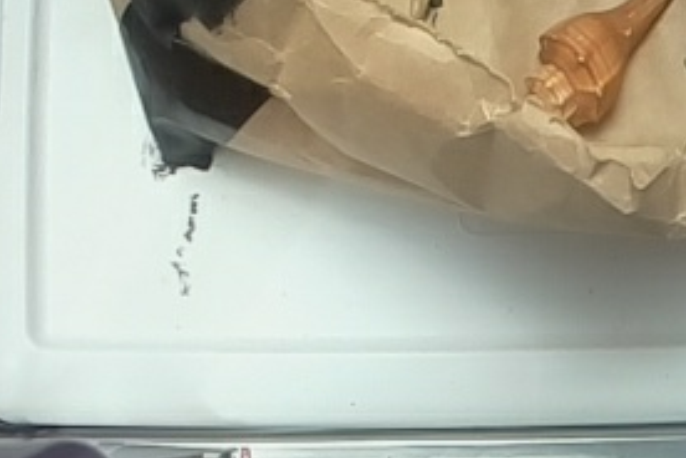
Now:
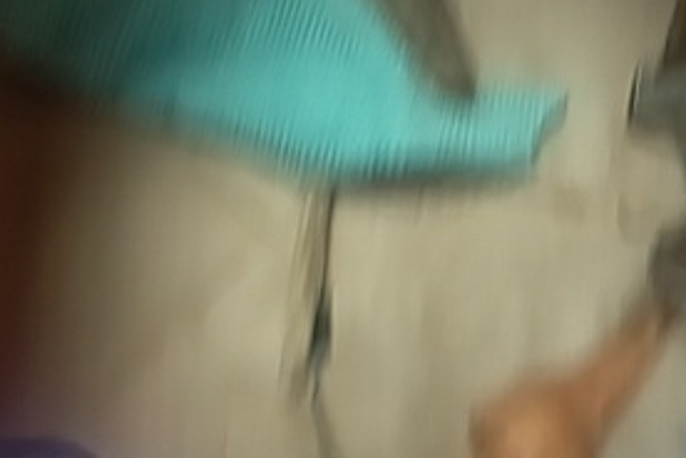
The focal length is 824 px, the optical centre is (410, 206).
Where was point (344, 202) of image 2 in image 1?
out of view
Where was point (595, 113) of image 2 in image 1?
out of view
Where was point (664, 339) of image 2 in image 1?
out of view
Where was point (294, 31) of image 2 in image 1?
out of view
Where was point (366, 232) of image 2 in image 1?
out of view
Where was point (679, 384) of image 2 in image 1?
out of view
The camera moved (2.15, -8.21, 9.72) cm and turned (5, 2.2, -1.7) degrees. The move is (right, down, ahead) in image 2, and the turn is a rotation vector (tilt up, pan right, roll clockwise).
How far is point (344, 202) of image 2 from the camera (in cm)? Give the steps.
In image 1: out of view, so can't triangulate
Depth ≈ 21.2 cm
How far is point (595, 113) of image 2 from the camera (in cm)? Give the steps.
In image 1: out of view, so can't triangulate
Depth ≈ 21.9 cm
